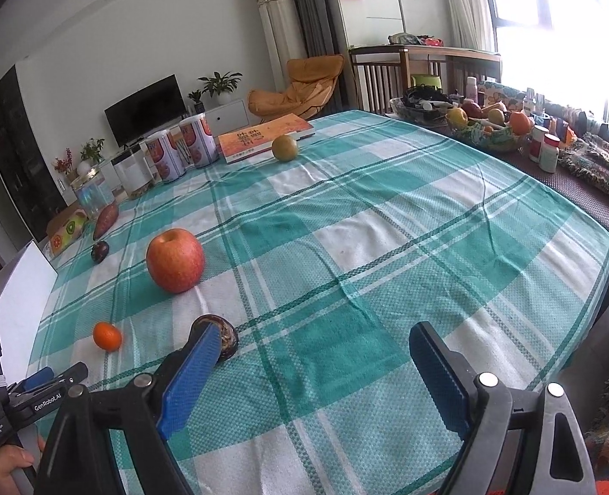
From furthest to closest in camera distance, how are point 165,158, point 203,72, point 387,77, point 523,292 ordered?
point 203,72 > point 387,77 > point 165,158 > point 523,292

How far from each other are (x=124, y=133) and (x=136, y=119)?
20.2 centimetres

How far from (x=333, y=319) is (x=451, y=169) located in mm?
295

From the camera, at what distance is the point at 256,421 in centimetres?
15.3

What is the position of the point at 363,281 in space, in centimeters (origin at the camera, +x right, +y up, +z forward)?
(5.2, -3.0, 22.8)

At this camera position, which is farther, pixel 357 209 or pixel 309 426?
pixel 357 209

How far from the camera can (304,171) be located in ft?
1.362

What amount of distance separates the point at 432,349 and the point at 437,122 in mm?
773

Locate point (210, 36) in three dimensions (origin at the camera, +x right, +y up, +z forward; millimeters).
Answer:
(-1031, 2258, 2044)

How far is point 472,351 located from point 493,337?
2.2cm

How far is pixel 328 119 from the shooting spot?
2.115 ft

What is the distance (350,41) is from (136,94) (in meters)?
2.218

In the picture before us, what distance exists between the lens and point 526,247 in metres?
0.205

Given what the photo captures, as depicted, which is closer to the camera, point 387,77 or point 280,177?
point 280,177

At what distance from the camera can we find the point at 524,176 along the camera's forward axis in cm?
29.6

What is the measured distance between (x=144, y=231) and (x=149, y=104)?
2706 millimetres

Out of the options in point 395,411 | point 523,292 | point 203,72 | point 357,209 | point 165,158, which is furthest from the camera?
point 203,72

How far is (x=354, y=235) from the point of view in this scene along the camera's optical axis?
0.276 metres

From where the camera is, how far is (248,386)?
0.175 meters

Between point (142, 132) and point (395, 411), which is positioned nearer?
point (395, 411)

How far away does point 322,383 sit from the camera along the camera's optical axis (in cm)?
16.7

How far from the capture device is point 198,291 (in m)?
0.263

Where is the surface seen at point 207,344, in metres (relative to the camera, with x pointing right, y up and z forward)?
(-0.042, -0.042, 0.104)
